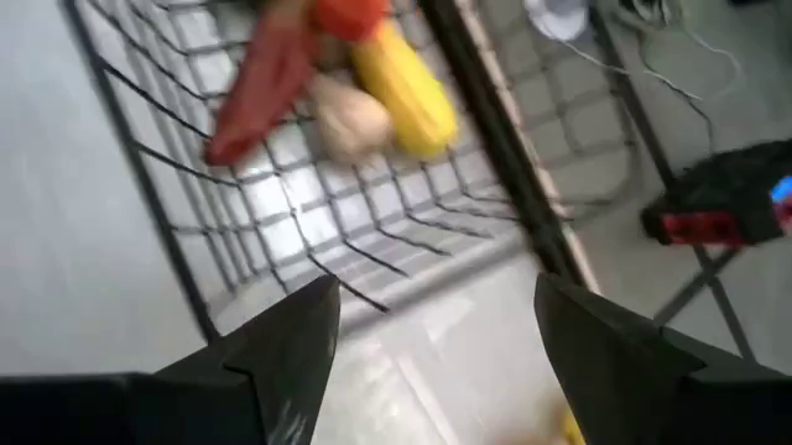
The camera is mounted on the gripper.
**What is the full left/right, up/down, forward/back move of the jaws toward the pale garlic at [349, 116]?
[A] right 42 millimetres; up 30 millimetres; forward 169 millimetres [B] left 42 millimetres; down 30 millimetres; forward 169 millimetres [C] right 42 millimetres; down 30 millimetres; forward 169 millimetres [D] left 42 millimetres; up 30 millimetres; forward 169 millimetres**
D

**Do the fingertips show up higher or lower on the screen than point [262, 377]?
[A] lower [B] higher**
B

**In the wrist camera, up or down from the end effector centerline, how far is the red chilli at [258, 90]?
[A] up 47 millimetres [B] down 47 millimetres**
A

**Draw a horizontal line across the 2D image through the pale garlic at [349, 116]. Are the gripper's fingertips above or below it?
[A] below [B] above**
A

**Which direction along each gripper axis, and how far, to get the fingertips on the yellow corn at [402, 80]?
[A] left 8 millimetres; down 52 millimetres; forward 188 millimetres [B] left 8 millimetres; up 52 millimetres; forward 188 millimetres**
B

